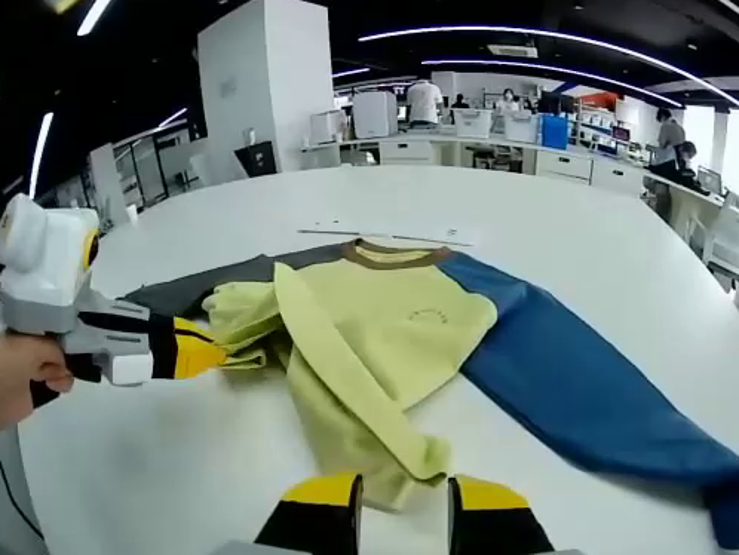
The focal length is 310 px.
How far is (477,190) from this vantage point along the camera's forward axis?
674 millimetres

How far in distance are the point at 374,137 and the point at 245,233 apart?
2.056m

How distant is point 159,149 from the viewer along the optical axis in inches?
197.23

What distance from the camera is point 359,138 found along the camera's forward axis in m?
2.393

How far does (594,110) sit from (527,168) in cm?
230.2

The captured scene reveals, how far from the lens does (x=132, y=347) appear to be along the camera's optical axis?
0.155m

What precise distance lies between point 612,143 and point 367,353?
19.004ft

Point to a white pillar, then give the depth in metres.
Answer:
[261,85], 2.371 metres

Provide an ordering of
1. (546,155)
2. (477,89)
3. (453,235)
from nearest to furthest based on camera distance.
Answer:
(453,235) < (546,155) < (477,89)

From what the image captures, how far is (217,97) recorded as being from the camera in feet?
8.425

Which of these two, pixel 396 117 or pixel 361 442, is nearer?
pixel 361 442

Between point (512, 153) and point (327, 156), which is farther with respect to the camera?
point (512, 153)

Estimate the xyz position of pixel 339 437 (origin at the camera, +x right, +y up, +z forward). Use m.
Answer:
(-0.019, -0.090, 0.162)

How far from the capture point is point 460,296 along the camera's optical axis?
30.1 centimetres

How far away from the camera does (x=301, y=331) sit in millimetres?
205

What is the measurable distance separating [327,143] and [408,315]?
2573 mm

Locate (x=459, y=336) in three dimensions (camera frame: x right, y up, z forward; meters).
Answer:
(0.070, -0.045, 0.235)

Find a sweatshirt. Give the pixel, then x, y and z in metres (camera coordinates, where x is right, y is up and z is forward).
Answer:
(386, 336), at (0.013, -0.044, 0.234)

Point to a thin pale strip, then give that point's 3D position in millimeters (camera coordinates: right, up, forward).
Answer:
(386,232), at (26, 70, 481)

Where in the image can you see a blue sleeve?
(579, 393)

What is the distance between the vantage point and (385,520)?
13.0cm

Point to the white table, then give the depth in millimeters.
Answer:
[209,469], 164 millimeters
